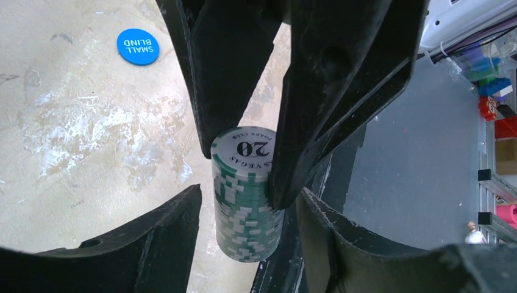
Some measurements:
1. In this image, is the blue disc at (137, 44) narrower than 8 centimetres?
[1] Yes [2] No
1
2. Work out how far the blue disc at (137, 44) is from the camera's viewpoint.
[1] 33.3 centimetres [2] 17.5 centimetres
1
